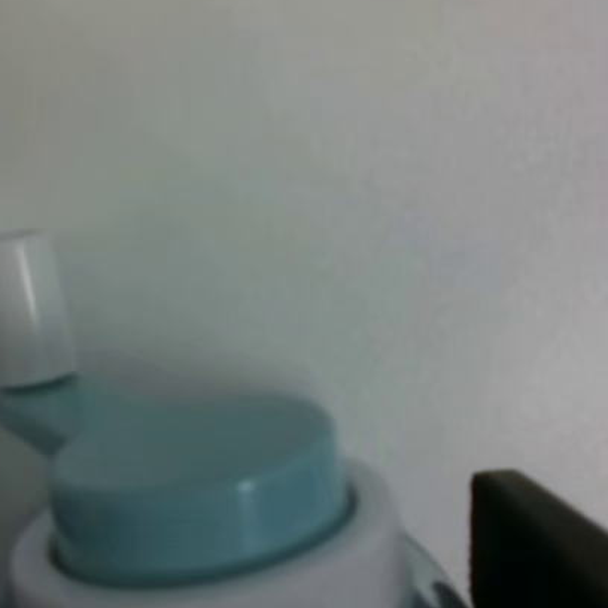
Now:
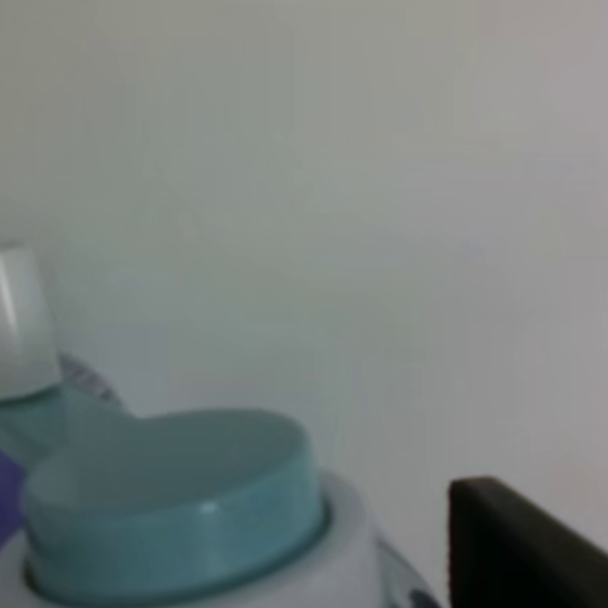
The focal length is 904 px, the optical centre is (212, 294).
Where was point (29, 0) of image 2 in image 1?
out of view
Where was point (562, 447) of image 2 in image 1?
out of view
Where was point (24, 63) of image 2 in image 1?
out of view
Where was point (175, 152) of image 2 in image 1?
out of view
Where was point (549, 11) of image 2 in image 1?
out of view
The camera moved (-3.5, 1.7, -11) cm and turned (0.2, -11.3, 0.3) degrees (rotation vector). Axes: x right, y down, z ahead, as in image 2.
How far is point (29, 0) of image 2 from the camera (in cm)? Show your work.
In image 1: out of view, so can't triangulate
Estimated depth ≈ 23.7 cm
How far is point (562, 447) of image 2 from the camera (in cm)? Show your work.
In image 1: out of view, so can't triangulate
Estimated depth ≈ 22.8 cm
